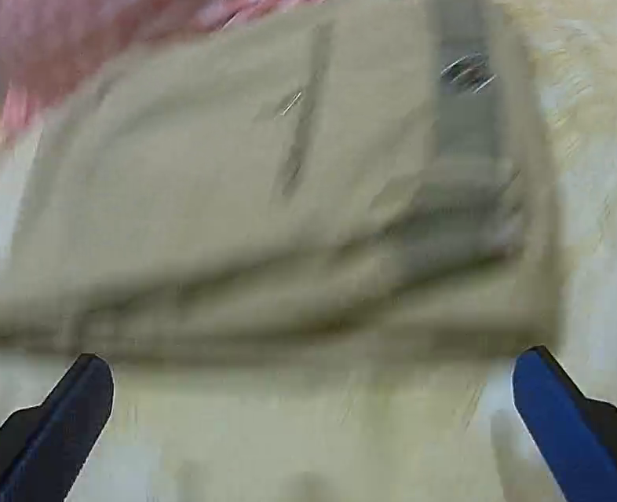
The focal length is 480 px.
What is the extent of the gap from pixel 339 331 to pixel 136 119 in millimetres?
194

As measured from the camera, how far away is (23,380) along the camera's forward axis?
8.40 inches

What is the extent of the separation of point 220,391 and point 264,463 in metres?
0.03

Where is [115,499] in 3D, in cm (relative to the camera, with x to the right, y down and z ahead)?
(-7.2, 9.4, 15.5)

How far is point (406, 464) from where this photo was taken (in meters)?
0.13

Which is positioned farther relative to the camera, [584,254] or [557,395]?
[584,254]

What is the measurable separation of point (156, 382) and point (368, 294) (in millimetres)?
93

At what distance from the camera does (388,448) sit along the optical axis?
0.13m

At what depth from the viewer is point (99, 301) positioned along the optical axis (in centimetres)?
18.9

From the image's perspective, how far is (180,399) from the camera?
17.2 cm

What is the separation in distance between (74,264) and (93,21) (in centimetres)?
31.1

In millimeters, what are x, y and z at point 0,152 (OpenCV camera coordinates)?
(-363, -109, 478)

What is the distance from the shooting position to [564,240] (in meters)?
0.14

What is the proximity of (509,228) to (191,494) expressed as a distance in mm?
134

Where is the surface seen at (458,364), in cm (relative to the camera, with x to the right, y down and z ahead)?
(4.5, 3.5, 13.9)

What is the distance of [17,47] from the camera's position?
44.1 cm

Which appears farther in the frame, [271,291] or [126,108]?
[126,108]

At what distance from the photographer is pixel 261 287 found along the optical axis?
6.40 inches

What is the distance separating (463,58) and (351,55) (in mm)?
57

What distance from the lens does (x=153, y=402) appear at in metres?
0.17

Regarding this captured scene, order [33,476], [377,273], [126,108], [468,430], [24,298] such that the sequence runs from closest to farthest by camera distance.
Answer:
[33,476] → [468,430] → [377,273] → [24,298] → [126,108]

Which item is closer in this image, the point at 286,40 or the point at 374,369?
the point at 374,369

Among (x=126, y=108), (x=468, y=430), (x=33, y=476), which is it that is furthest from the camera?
(x=126, y=108)
